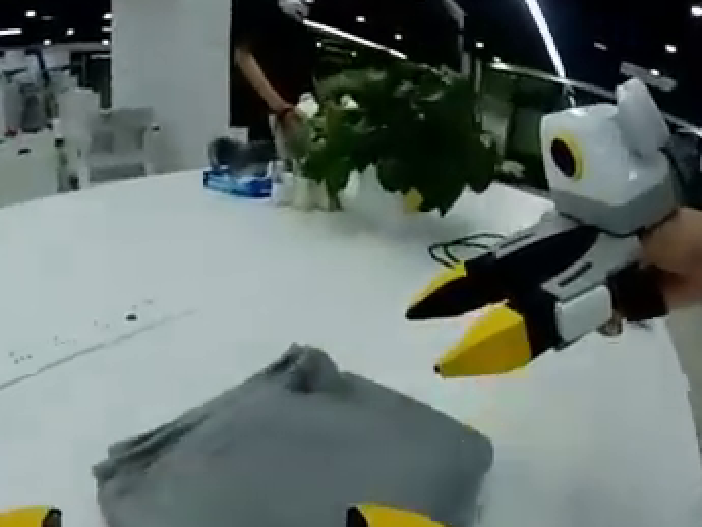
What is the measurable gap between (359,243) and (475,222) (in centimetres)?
40.5

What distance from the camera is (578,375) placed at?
0.431 metres

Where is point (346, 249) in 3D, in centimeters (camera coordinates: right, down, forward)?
(-0.6, -2.1, 65.9)

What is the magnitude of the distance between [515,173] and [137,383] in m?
6.623

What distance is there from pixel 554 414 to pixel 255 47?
154.3 cm

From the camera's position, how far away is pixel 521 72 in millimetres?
5731

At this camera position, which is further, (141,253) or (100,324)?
(141,253)

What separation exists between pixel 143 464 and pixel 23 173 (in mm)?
2492

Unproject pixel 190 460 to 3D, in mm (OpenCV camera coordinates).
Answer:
(-83, 106, 203)

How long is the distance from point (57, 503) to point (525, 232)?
0.333 metres

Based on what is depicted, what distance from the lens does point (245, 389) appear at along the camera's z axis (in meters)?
0.274

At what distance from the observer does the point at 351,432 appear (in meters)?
0.246

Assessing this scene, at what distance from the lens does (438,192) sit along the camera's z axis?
697mm

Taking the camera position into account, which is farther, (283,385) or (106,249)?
(106,249)

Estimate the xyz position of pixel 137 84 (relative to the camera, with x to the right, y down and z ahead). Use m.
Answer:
(-1.640, -1.544, 3.040)

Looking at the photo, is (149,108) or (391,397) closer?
(391,397)

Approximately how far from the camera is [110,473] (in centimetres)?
18.4

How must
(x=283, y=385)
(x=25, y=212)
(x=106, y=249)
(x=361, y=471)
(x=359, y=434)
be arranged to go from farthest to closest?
(x=25, y=212)
(x=106, y=249)
(x=283, y=385)
(x=359, y=434)
(x=361, y=471)

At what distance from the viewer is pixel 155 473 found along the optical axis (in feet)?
0.623

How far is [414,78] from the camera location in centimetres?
71.9

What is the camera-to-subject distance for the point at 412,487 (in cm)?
20.9

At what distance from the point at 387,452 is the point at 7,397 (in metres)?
0.281

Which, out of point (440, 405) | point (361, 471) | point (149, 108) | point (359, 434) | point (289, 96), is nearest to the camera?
point (361, 471)
